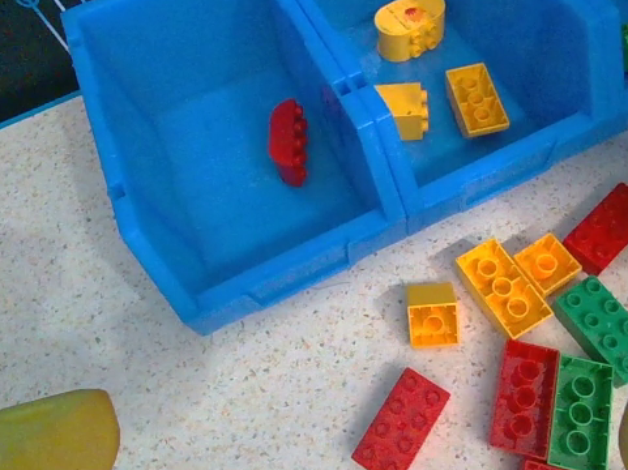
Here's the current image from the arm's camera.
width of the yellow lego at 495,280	0.04 m
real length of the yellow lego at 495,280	0.06 m
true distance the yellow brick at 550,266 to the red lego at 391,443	0.15 m
